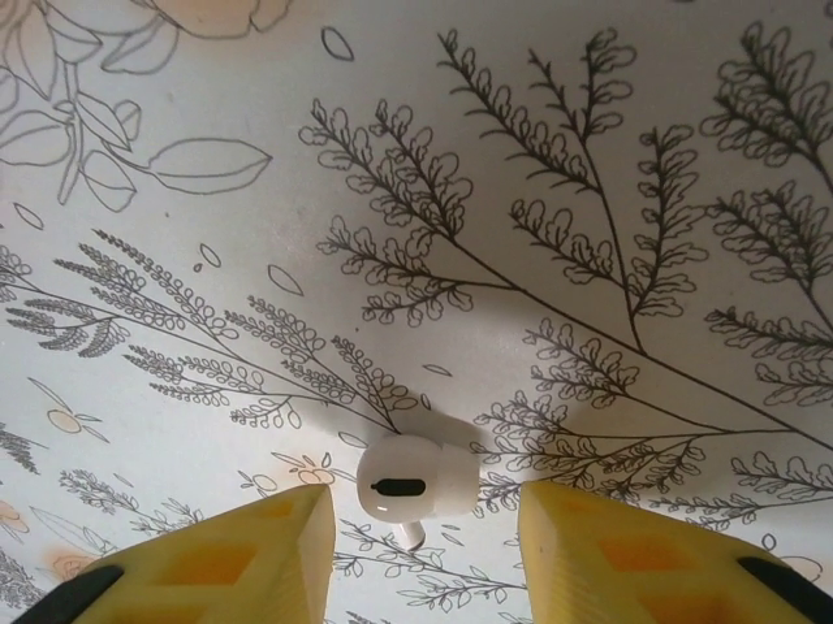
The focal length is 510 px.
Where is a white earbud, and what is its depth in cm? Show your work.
Pixel: (411, 480)
Endpoints: (369, 515), (463, 448)
Apparent size = √((463 - 369)² + (515 - 448)²) = 115 px
Physical size ≈ 2.0 cm
Distance from the camera = focal length × physical size / apparent size = 510 × 2.0 / 115 = 8.9 cm
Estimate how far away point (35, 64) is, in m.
0.072
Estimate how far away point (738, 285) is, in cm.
6.7
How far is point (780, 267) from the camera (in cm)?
6.4
